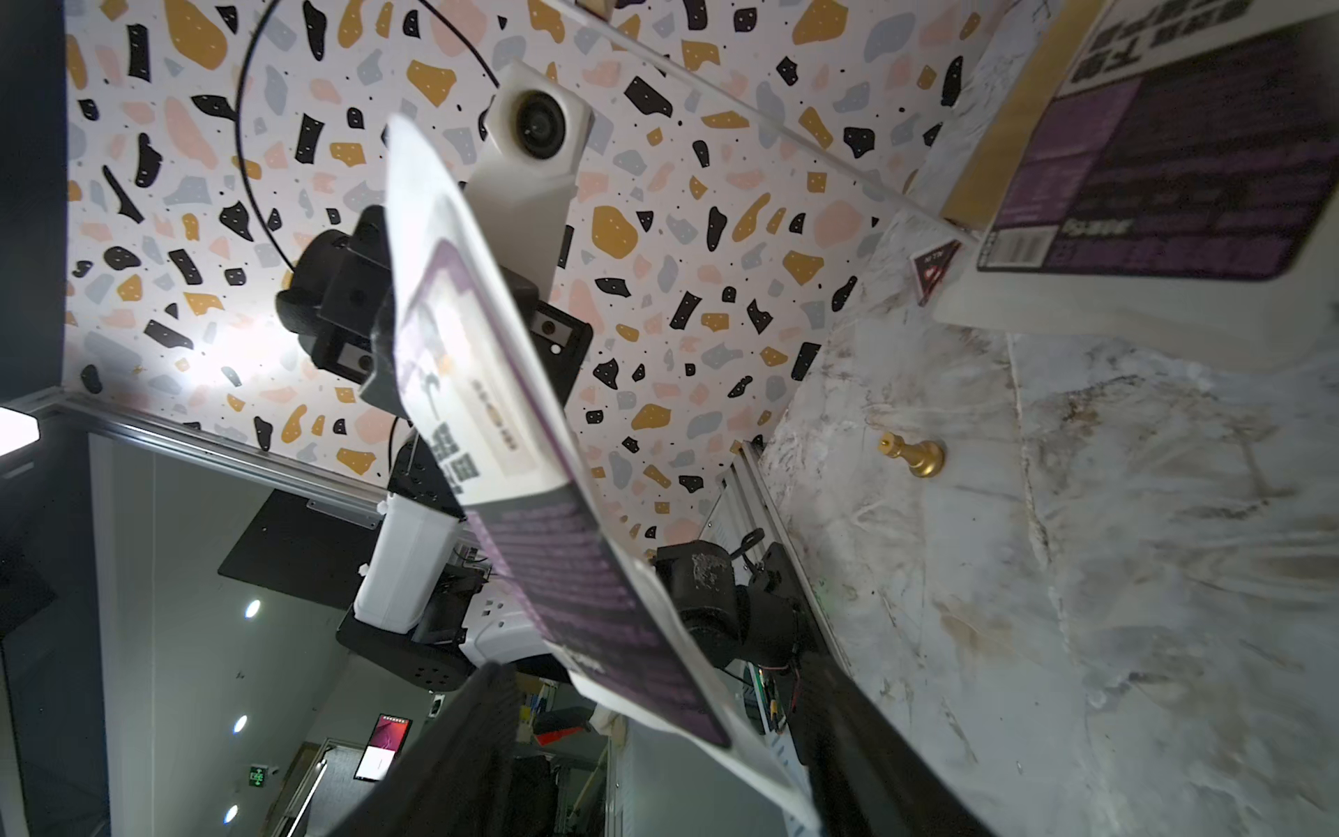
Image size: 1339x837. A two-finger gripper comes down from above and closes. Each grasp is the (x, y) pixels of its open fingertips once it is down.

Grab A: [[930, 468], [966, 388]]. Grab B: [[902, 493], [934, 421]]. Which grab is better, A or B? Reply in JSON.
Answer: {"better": "B", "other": "slips"}

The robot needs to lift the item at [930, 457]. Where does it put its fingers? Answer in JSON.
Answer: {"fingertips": [[888, 474], [948, 438]]}

